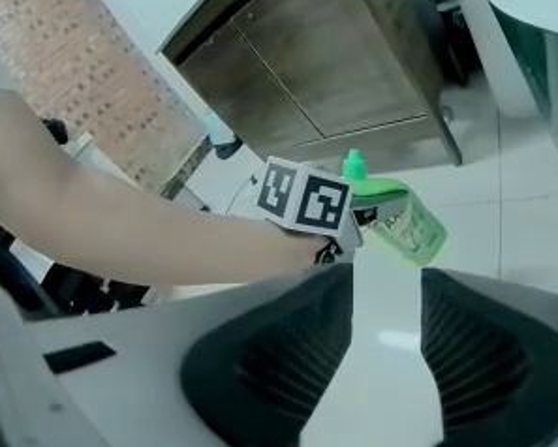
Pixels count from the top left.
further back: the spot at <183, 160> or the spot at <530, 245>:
The spot at <183, 160>
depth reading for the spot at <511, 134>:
58 centimetres
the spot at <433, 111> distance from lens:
58 centimetres
